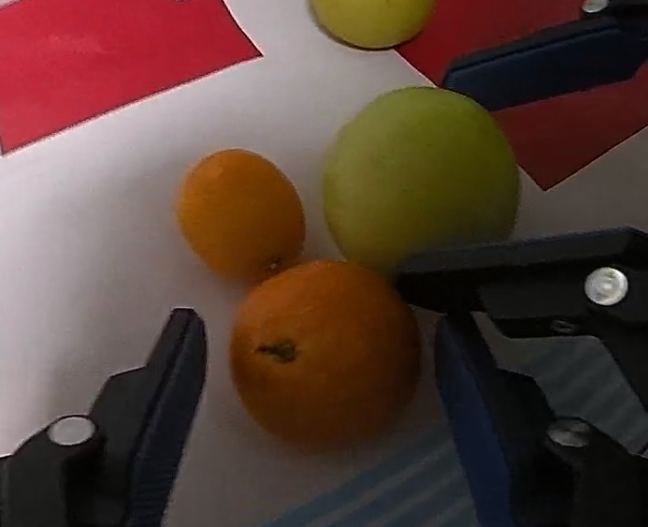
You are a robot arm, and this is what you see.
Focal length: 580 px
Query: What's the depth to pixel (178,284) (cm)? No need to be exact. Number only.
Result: 15
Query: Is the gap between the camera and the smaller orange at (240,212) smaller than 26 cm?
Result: Yep
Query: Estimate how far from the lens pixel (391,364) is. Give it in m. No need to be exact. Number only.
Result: 0.11
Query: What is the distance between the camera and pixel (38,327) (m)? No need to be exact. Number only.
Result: 0.14
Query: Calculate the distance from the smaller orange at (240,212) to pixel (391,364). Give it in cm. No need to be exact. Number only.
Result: 5
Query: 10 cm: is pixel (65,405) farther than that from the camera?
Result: Yep
